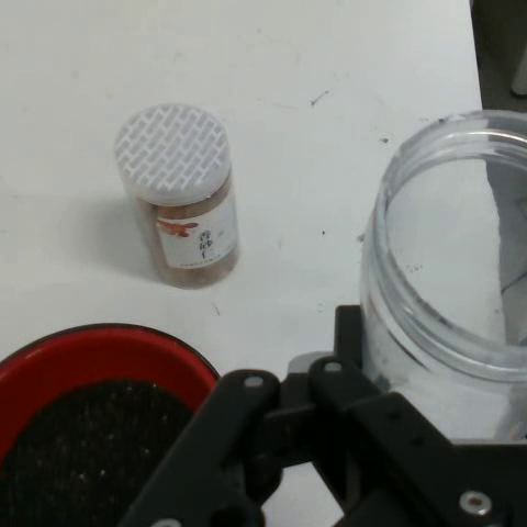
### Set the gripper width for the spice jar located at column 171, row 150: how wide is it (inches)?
about 2.4 in

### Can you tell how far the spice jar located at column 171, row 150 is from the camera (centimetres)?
about 38.2 cm

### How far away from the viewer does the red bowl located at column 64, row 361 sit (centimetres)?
about 38.7 cm

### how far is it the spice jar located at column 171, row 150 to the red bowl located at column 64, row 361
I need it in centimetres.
about 13.7 cm

